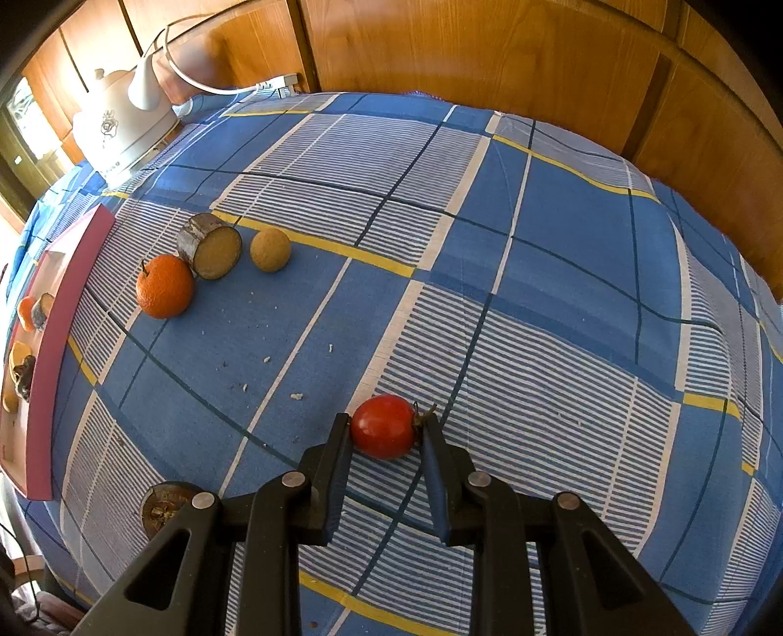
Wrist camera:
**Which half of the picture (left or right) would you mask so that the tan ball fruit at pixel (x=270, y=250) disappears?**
Left

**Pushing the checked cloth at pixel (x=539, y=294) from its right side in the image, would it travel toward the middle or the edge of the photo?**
The middle

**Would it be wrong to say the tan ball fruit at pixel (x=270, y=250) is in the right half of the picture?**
Yes

